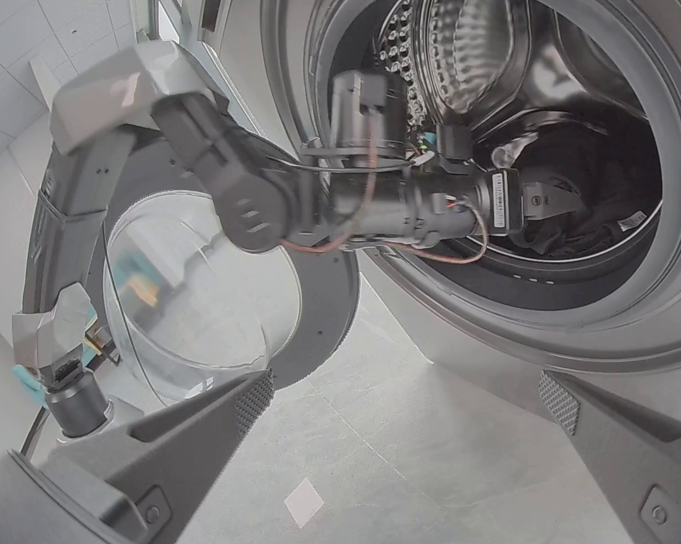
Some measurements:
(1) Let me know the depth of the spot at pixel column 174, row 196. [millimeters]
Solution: About 334 millimeters
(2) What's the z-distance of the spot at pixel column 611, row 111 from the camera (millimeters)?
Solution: About 226 millimeters
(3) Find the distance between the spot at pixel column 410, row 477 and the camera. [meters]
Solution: About 0.479 meters
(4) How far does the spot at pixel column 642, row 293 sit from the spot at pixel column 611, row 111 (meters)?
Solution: About 0.288 meters
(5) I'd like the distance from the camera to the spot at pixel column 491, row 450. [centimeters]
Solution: About 42.6 centimeters
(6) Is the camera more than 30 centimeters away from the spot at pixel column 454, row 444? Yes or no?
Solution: Yes
